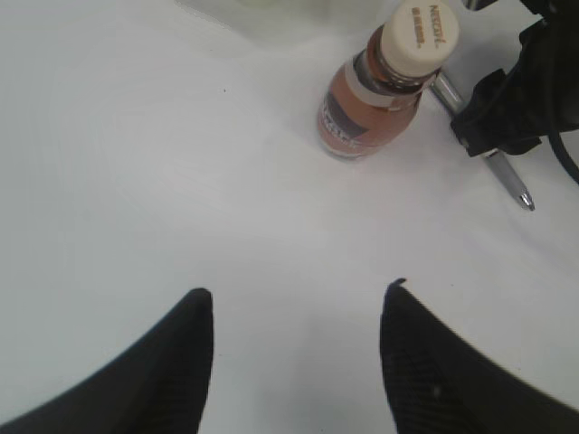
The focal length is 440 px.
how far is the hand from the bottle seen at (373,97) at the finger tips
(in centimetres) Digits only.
15.6
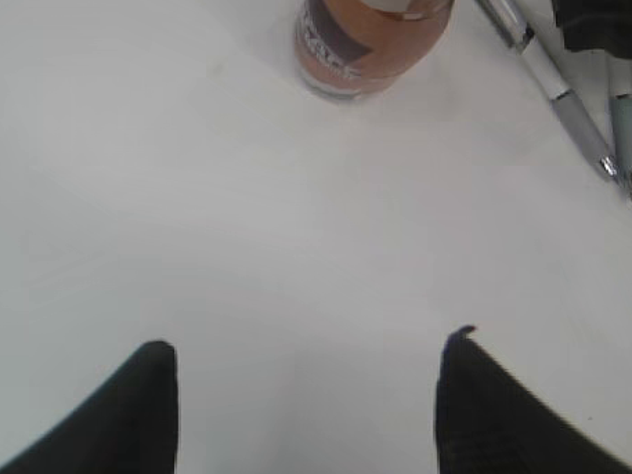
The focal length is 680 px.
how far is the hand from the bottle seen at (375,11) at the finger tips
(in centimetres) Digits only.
16.2
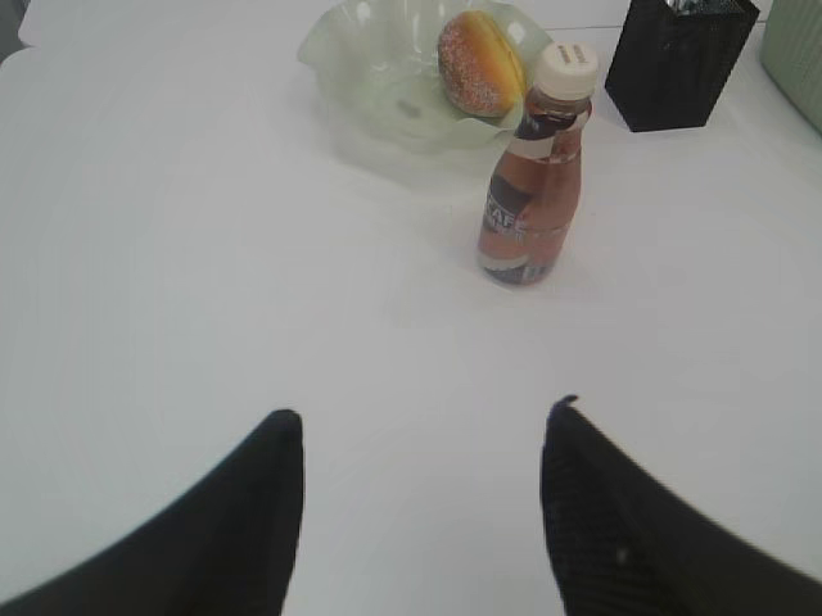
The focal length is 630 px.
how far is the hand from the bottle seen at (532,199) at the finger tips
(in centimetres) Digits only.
29.1
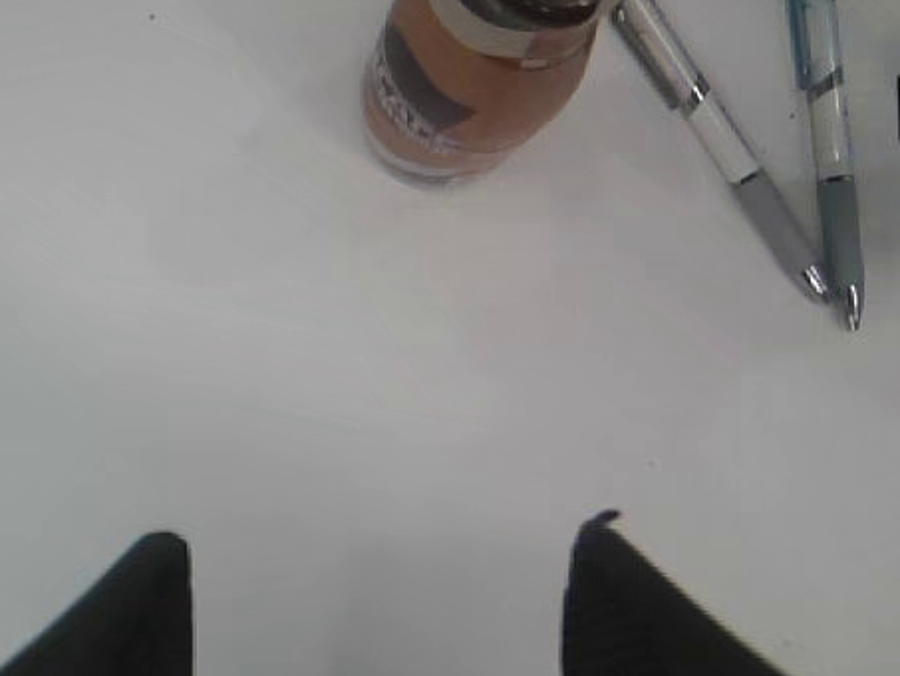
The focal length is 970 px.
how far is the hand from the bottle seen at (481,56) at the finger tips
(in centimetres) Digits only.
16.2
